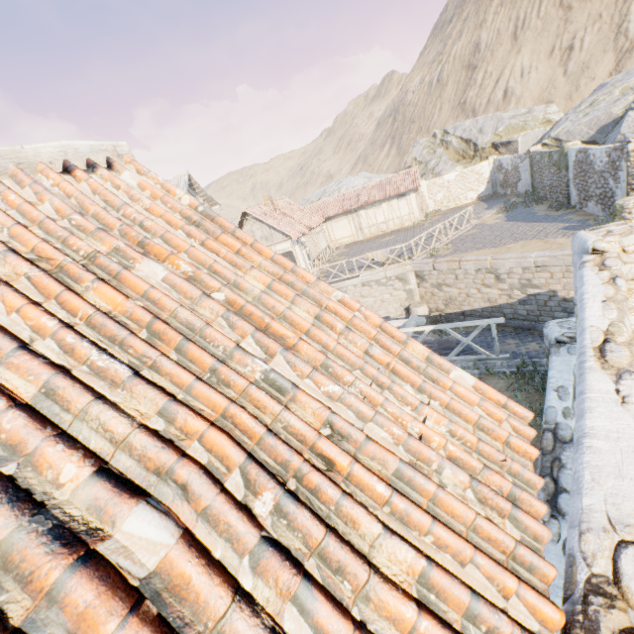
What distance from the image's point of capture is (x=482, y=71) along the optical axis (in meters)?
51.2

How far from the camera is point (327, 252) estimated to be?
26297 mm

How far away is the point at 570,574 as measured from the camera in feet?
5.06

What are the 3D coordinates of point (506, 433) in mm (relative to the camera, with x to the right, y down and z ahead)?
(1292, 792, 2158)

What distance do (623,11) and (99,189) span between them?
62.0 metres

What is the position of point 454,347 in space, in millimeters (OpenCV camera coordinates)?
(6421, 1414, 14836)

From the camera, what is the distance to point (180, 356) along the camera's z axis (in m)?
1.72

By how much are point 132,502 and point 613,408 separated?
9.98ft

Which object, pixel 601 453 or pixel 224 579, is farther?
pixel 601 453

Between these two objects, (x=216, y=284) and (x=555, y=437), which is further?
(x=555, y=437)

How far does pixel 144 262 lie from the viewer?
2.08 meters

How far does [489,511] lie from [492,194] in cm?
3284

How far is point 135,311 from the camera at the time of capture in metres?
1.76

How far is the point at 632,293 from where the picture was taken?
14.6 feet

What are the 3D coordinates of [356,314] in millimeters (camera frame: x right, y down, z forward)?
(323, -20, 2619)

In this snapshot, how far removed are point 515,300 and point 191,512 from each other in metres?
16.0

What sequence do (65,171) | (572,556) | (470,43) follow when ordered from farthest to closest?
(470,43), (65,171), (572,556)

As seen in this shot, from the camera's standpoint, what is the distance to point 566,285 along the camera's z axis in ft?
40.6

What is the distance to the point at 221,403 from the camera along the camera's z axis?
1555mm

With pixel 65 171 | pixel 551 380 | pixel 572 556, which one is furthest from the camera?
pixel 551 380

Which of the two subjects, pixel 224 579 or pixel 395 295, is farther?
pixel 395 295

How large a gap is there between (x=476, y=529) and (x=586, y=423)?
1.33 meters

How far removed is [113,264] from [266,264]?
1.06m
